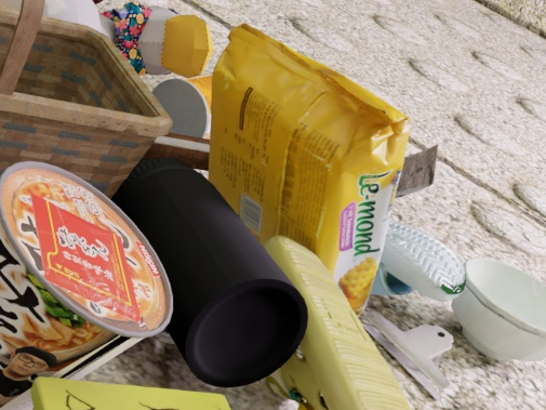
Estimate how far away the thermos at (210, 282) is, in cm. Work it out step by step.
Edge pixels: (127, 178), (276, 370)
True span across the view ≈ 17.4 cm
Apparent span = √((276 − 127)² + (370 − 178)²) = 243 px
Focal length ≈ 990 px
Depth = focal length × true span ÷ apparent span = 990 × 17.4 ÷ 243 = 70.9 cm
